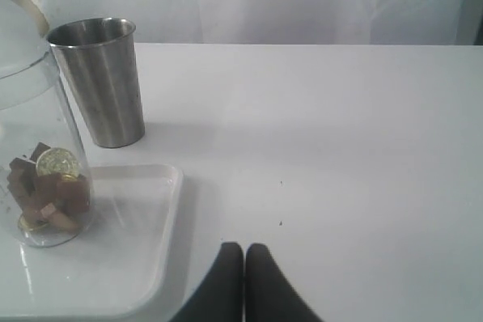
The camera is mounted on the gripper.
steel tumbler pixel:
x=102, y=80
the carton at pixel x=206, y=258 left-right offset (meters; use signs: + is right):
not visible
